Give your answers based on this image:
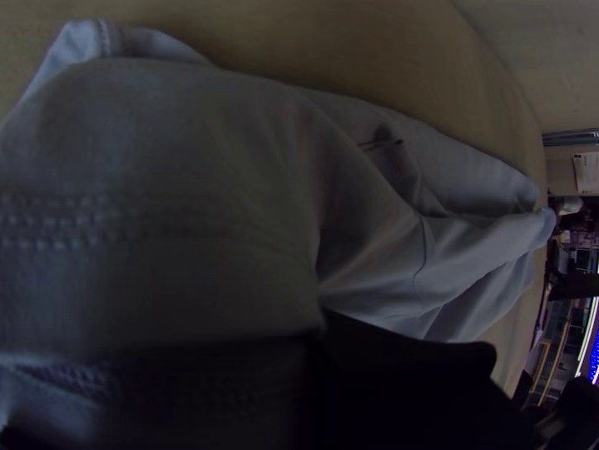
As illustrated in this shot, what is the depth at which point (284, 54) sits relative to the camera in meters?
0.124

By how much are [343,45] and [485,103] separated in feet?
0.800

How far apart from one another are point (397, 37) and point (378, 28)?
0.070 feet

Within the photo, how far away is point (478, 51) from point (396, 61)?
26.0cm

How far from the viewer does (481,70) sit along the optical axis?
11.23 inches

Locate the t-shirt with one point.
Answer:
(123, 166)

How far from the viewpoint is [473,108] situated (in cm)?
24.9

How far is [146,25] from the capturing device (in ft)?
0.290

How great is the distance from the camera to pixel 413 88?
183 mm

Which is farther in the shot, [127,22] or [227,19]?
[227,19]

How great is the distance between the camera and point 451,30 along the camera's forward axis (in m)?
0.244

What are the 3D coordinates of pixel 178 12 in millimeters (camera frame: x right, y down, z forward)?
(-52, -97, 95)

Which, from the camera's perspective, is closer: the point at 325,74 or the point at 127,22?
the point at 127,22

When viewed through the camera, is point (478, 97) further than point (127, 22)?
Yes

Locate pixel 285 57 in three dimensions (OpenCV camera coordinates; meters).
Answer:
(-0.005, -0.083, 0.125)

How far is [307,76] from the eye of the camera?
132 mm

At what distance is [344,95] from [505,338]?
0.440 meters

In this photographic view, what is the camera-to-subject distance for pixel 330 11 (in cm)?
14.2
